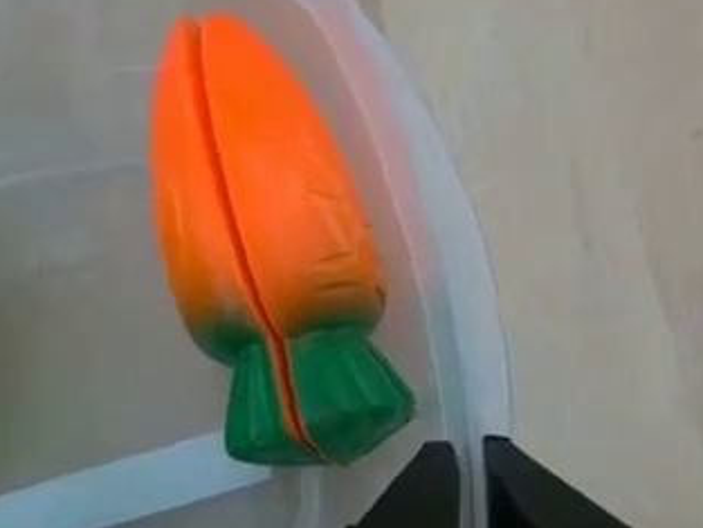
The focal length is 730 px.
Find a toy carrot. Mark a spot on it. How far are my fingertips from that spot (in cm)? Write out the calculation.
Where the fingertips would meet: pixel (464, 468), depth ≈ 10.9 cm
Toy carrot: pixel (268, 243), depth ≈ 11.6 cm
Forward = object depth - fingertip depth = 11.6 - 10.9 = 0.7 cm
Right of the fingertips ≈ -3.1 cm
Down from the fingertips ≈ -3.5 cm
Straight-line distance = sqrt(forward^2 + right^2 + down^2) = sqrt(0.7^2 + (-3.1)^2 + (-3.5)^2) = 4.7 cm
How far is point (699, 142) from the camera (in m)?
0.17
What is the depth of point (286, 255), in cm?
11.6
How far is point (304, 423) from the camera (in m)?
0.12
